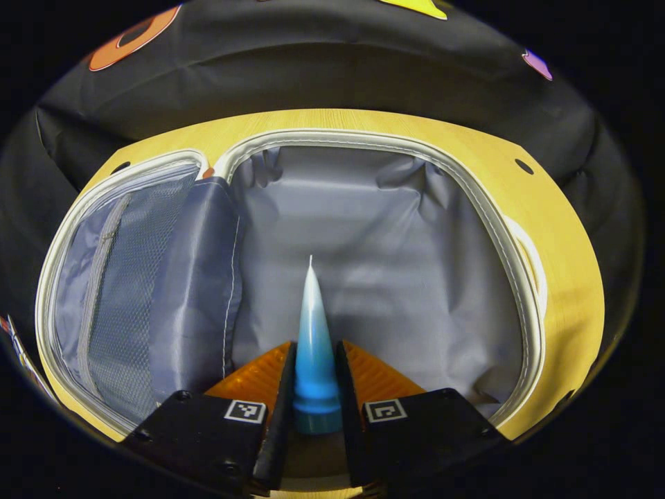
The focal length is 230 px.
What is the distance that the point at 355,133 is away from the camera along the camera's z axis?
16.8cm

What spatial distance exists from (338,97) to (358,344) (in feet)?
1.436

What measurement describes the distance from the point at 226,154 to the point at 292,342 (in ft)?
0.551

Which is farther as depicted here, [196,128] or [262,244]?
[196,128]

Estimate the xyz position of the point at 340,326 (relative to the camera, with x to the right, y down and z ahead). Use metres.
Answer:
(0.006, 0.061, 0.145)

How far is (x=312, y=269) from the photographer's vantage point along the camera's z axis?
164mm

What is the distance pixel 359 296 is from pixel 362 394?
0.087 meters

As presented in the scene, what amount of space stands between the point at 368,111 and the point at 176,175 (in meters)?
0.359

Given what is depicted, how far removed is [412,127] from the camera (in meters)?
0.317

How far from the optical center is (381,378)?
90 mm

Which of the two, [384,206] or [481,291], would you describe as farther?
[384,206]

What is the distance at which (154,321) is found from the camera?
8.0 cm

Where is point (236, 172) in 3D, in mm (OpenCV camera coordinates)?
(-76, -71, 153)

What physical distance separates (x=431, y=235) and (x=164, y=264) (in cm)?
20.5

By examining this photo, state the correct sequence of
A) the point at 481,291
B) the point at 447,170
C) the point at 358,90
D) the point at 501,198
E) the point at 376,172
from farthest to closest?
1. the point at 358,90
2. the point at 501,198
3. the point at 376,172
4. the point at 447,170
5. the point at 481,291

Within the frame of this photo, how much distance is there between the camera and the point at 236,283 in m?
0.129

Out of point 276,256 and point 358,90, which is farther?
point 358,90

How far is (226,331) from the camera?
108 mm

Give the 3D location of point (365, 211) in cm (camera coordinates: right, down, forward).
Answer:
(3.0, -3.9, 19.3)

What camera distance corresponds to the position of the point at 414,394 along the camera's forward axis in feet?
0.240

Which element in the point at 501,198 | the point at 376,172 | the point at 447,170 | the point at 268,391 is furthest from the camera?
the point at 501,198

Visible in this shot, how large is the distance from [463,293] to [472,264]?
0.026 metres

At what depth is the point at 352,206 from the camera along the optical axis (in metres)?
0.195
